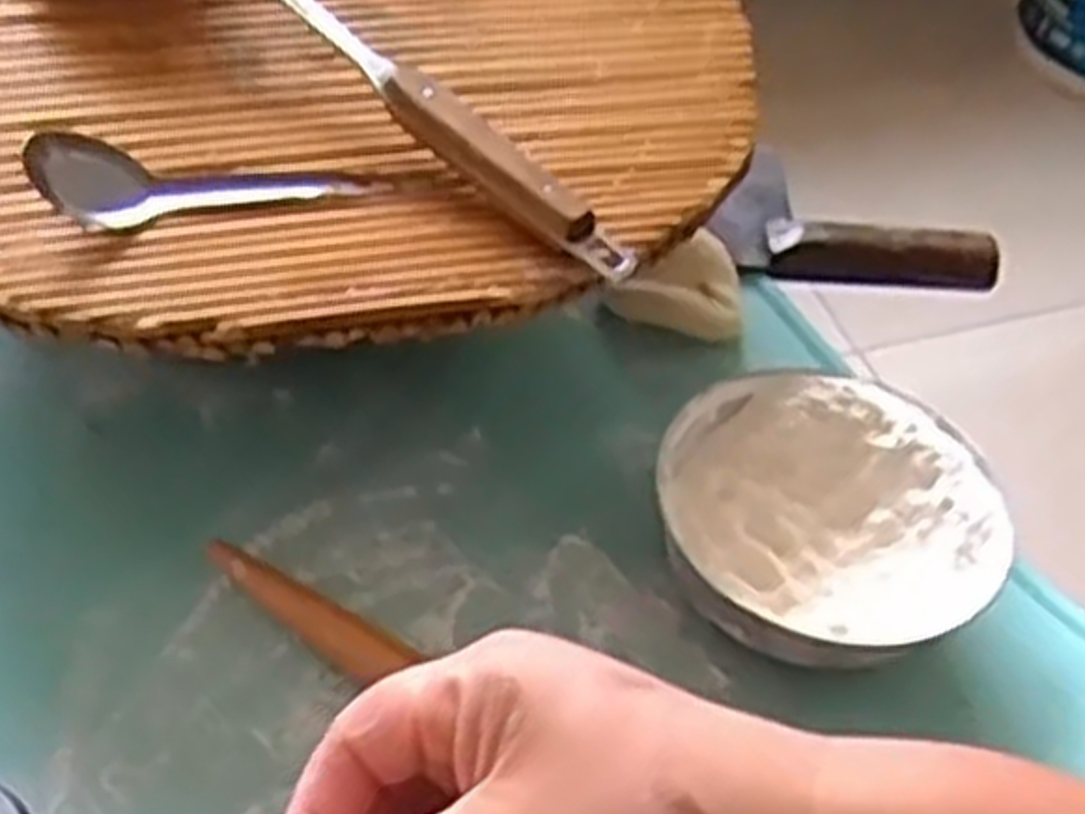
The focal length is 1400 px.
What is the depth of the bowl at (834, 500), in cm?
60.2
